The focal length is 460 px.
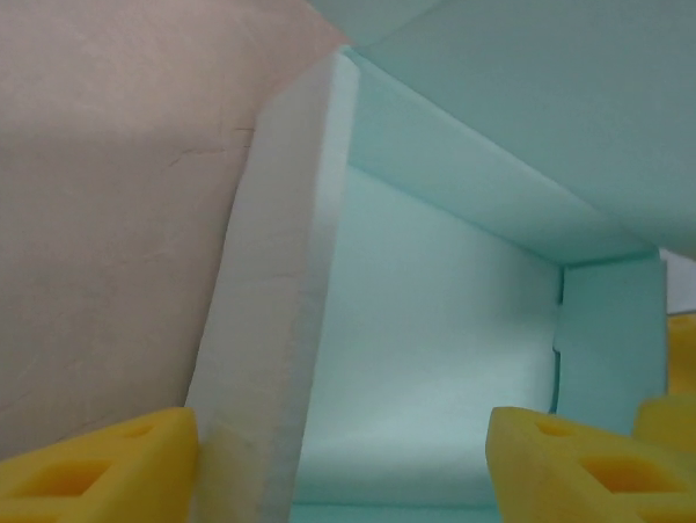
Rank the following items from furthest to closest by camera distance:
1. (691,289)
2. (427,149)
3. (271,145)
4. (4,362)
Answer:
(691,289) → (427,149) → (271,145) → (4,362)

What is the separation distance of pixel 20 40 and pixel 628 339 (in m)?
0.226

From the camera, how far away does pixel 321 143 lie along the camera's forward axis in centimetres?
9.3

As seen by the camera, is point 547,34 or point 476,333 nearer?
point 547,34

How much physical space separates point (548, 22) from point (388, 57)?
3.3 centimetres

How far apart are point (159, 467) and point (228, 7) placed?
11.9 cm

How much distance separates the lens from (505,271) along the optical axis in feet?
0.663

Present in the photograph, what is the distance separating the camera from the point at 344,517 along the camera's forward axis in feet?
0.441

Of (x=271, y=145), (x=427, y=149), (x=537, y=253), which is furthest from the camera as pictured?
(x=537, y=253)

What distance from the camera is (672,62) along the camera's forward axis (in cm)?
8.7

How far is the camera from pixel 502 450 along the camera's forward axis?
0.087m

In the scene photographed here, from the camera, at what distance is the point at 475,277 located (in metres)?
0.189

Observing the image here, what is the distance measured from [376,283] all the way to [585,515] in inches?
4.07

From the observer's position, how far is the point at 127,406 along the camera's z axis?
4.10 inches

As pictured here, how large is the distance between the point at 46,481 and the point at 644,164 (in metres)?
0.152

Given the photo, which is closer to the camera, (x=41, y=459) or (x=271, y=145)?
(x=41, y=459)

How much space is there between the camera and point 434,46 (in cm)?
9.5

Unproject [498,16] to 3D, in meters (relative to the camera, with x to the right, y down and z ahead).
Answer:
(0.028, -0.045, 0.083)

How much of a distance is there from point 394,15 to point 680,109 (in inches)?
2.61

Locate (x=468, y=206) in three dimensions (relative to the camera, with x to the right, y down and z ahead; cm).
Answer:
(4.6, -2.1, 17.4)

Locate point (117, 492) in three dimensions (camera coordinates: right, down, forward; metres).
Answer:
(-0.031, 0.032, 0.061)

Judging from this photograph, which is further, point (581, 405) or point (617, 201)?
point (581, 405)

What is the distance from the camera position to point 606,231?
17.9 centimetres
